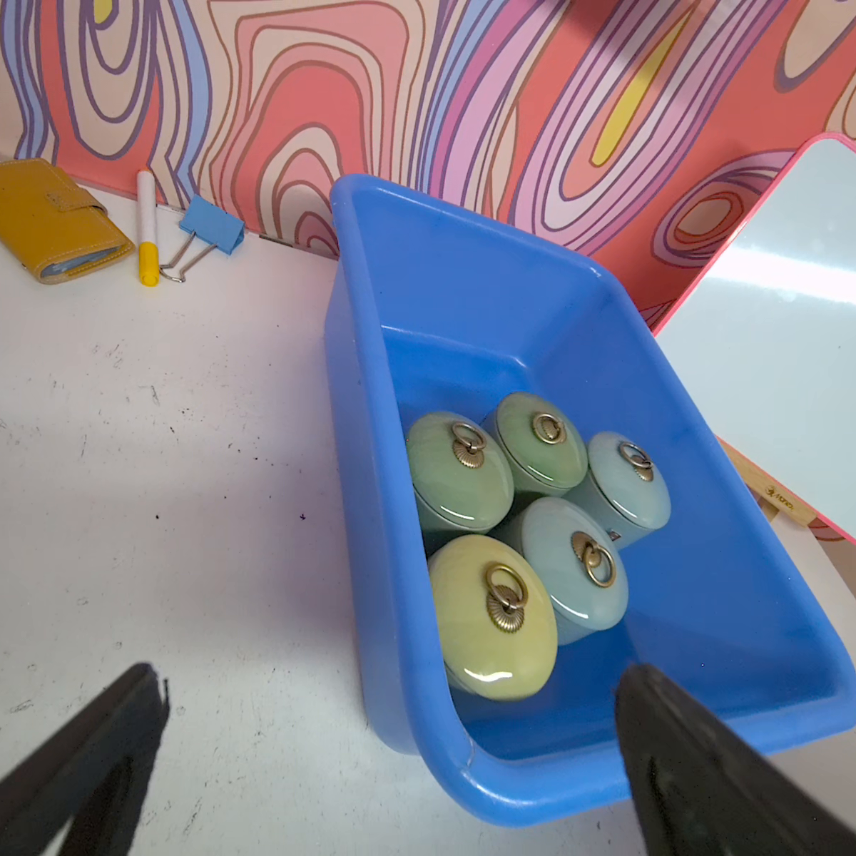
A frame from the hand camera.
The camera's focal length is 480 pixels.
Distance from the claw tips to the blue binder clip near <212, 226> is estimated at forty-four centimetres.
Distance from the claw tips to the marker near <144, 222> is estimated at forty-four centimetres.
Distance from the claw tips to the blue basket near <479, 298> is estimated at forty-three centimetres.
